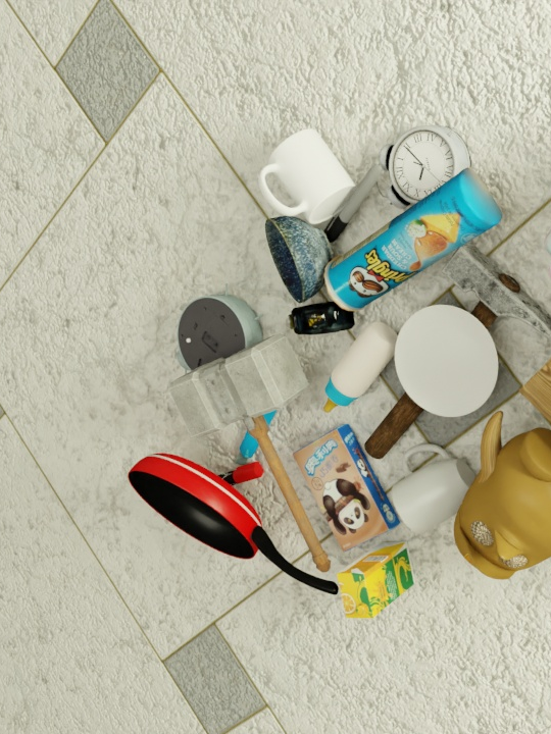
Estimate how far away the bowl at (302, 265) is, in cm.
118.7
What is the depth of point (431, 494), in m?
1.13
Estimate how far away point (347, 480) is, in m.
1.23
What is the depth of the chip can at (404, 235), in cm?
109.1
